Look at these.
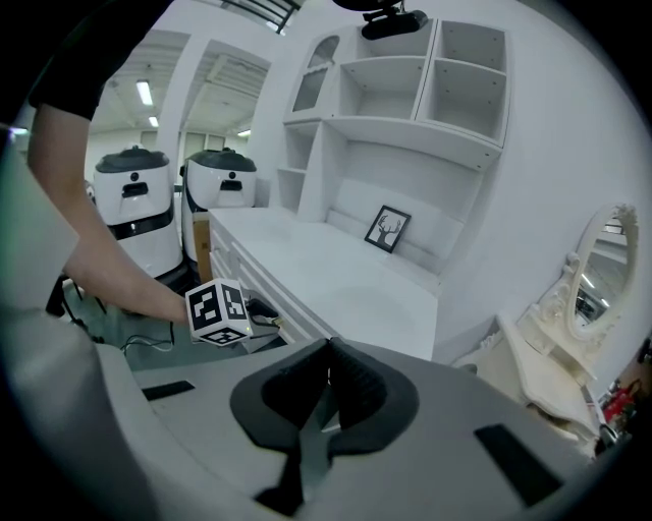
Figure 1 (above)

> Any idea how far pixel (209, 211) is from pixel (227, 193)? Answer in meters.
Roughly 0.466 m in a straight line.
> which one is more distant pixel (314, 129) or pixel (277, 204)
pixel (277, 204)
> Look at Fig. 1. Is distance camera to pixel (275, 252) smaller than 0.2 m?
nope
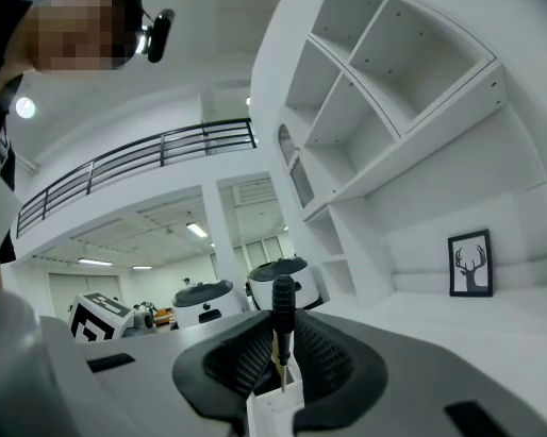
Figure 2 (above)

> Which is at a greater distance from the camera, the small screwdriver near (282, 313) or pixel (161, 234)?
That would be pixel (161, 234).
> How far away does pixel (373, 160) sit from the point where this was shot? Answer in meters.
I'd estimate 0.675 m.
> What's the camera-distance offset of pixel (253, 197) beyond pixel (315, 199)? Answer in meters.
Roughly 2.665 m farther from the camera.
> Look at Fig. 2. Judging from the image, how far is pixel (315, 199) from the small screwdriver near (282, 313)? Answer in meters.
~0.732 m
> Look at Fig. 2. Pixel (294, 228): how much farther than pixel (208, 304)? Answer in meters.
Depth difference is 0.899 m.
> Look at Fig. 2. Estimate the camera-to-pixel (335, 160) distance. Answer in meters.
It's about 0.803 m away.
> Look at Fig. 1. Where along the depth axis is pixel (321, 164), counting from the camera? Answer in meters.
Somewhere near 0.711 m.
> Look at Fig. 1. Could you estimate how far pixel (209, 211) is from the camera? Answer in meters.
The camera is 0.644 m from pixel (209, 211).
